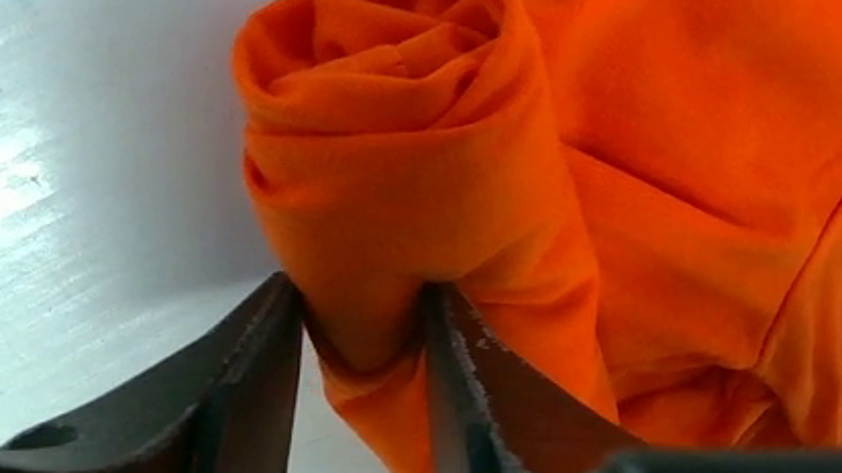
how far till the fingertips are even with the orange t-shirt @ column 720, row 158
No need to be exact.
Approximately 0.03 metres.
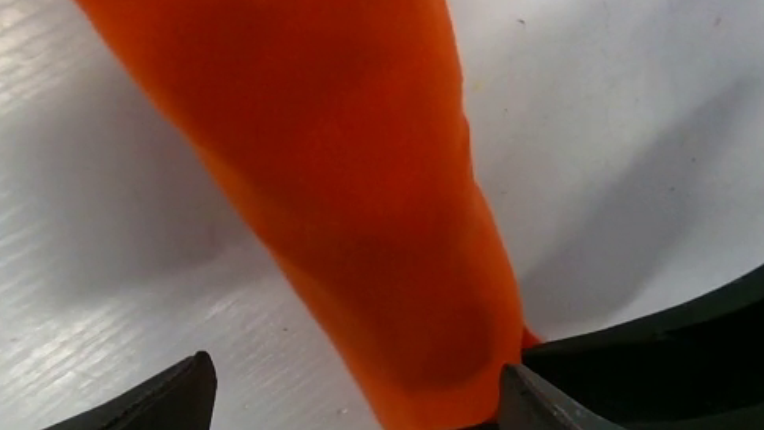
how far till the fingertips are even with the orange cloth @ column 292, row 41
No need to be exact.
Approximately 0.03 metres.
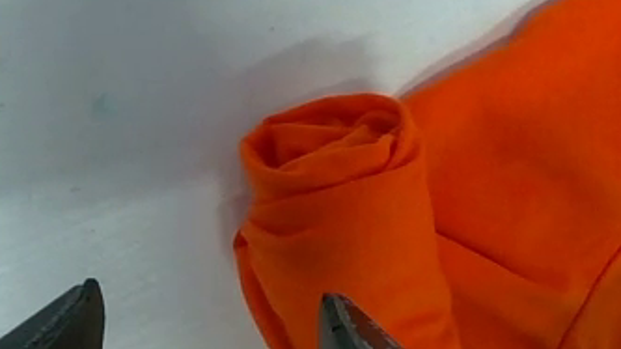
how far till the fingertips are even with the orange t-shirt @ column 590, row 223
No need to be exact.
Approximately 0.06 metres.
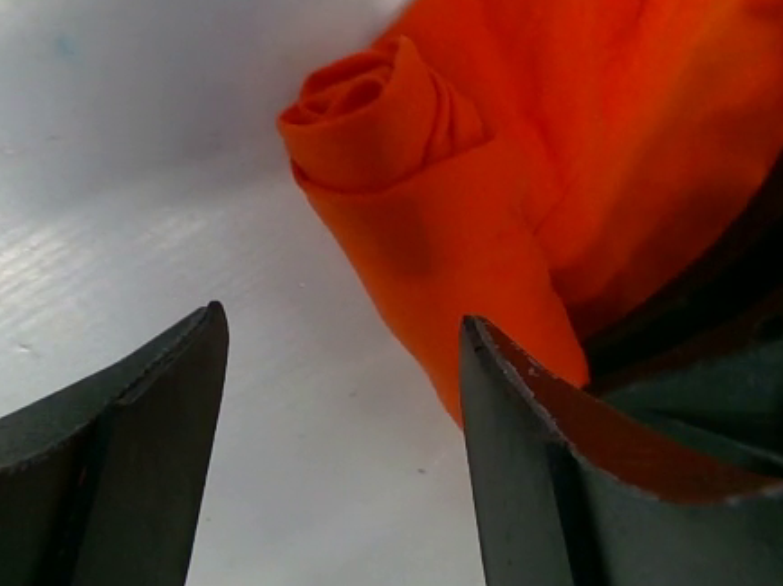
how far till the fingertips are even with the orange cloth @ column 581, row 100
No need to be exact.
Approximately 0.09 metres.
